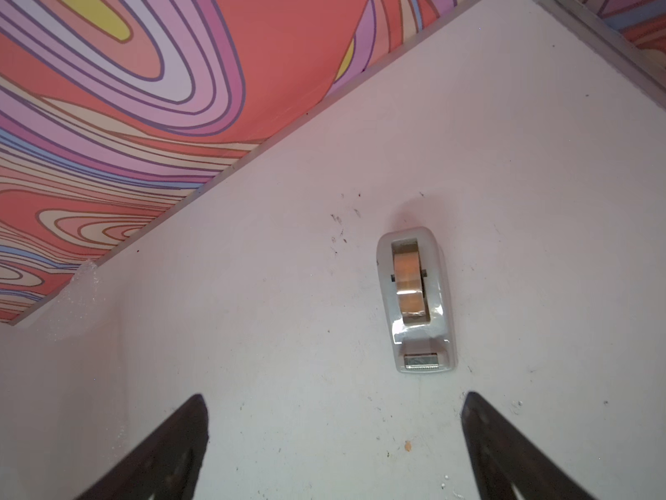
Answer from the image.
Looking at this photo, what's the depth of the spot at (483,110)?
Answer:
0.314 m
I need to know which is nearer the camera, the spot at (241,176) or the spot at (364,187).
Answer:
the spot at (364,187)
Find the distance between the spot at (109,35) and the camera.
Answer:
0.293 m
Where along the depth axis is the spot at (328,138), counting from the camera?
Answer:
0.393 m
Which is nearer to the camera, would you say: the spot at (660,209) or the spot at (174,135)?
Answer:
the spot at (660,209)
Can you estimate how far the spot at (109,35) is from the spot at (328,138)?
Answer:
0.251 m
